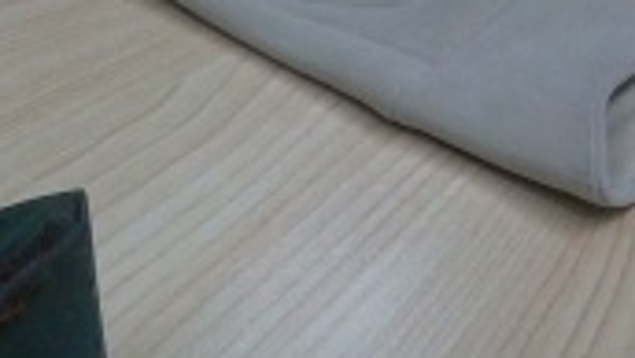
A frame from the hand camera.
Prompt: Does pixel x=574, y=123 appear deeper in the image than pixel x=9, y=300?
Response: Yes.

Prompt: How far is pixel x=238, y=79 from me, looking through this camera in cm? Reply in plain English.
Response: Estimated at 21.7 centimetres.

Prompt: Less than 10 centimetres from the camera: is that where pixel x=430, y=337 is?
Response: No.

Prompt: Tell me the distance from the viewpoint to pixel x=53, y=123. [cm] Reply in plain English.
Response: It's roughly 20.3 centimetres from the lens.

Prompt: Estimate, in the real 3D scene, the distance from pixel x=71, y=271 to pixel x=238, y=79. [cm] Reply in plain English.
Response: Just about 13.8 centimetres.

